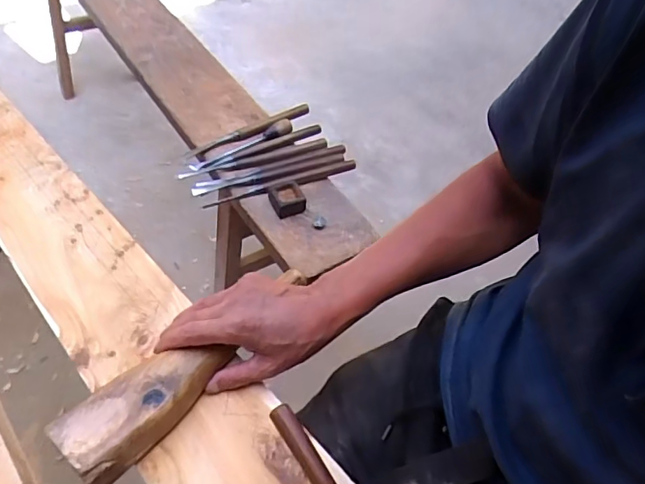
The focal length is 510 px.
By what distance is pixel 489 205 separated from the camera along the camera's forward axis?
0.499m

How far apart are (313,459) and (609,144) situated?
0.303m

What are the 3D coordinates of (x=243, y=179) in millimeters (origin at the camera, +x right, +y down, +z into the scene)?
(-125, -99, 817)

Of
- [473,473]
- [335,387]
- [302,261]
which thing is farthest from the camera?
[302,261]

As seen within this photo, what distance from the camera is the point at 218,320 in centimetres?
46.8

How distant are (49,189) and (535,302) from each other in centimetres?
58.1

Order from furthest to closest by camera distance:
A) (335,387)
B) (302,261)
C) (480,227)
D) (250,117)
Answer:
(250,117)
(302,261)
(335,387)
(480,227)

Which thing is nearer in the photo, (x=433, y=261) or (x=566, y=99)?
(x=566, y=99)

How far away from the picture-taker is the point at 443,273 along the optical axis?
0.530m

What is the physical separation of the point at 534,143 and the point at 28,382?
1.108 metres

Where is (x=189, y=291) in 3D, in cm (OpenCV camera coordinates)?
(-32.4, 12.0, 125.2)

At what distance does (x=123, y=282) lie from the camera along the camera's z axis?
22.39 inches

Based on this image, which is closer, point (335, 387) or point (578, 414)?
point (578, 414)

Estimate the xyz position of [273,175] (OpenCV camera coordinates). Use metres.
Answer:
(-0.079, -0.106, 0.827)

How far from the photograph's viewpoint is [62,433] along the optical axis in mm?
414

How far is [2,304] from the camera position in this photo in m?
1.203

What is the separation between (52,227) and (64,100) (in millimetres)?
1343

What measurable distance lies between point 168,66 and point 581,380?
3.022ft

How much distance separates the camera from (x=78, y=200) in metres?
0.641

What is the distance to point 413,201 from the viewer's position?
5.177 ft

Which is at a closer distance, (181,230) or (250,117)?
(250,117)

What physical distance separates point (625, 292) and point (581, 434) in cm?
10.4

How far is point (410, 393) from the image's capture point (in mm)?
510
